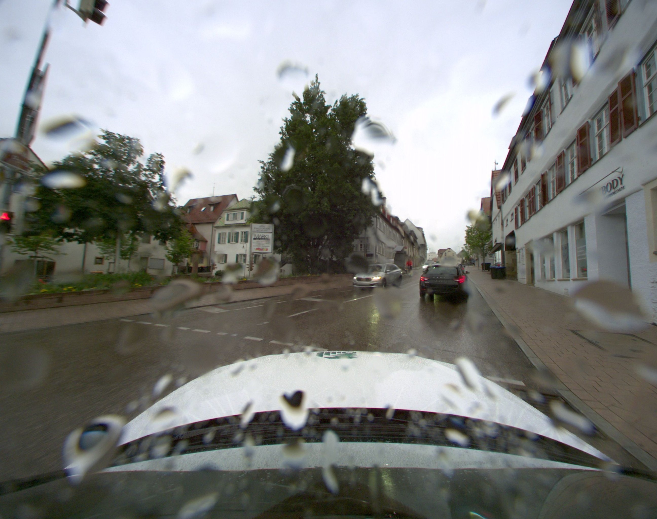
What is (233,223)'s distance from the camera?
36943mm

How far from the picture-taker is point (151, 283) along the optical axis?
37.1 ft

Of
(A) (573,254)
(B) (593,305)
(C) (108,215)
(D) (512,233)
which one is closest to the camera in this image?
(B) (593,305)

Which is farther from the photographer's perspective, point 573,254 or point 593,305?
point 573,254

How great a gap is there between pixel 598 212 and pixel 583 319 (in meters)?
4.09

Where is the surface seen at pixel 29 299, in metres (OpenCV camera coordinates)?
(-9.44, 1.27, 7.63)

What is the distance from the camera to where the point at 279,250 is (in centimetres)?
2431

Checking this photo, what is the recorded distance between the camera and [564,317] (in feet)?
20.5

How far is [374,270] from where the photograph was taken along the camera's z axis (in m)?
15.8

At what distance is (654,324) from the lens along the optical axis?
556cm

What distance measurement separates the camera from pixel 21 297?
749cm

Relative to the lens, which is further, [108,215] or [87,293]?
[108,215]

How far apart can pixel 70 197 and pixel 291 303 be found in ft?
38.0

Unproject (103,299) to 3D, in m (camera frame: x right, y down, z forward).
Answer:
(-8.32, 1.49, 8.89)

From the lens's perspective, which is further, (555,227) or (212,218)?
(212,218)

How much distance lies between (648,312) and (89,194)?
18894mm

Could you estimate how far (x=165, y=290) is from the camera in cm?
1036

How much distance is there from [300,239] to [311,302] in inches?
486

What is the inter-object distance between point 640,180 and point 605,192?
151 cm

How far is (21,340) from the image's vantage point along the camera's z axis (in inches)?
186

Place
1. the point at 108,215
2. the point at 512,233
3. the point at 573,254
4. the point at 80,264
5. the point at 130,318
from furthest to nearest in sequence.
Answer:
the point at 80,264
the point at 512,233
the point at 108,215
the point at 573,254
the point at 130,318

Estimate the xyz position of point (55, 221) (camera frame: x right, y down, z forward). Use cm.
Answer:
(-1120, -147, 991)

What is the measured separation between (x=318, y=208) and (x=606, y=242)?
15650mm
